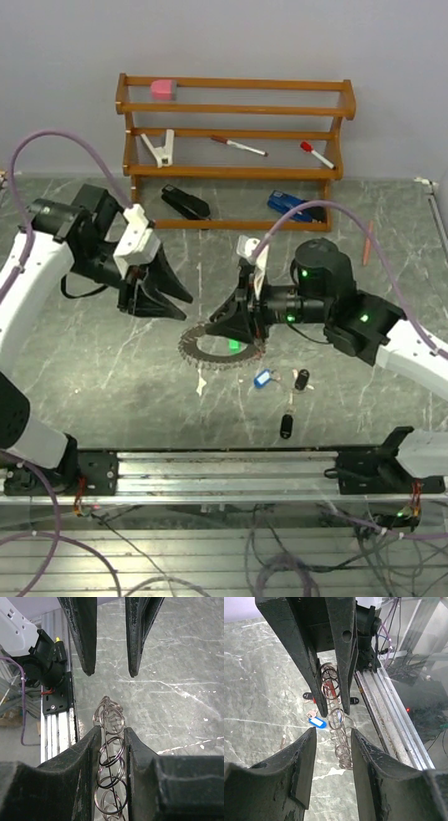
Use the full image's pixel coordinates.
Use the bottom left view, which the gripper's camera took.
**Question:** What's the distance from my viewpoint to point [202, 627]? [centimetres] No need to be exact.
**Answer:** 47 cm

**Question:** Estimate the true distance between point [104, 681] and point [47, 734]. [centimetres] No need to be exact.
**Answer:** 19 cm

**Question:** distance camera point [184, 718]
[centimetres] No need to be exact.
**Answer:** 39 cm

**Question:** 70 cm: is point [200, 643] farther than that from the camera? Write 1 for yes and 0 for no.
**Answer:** 0

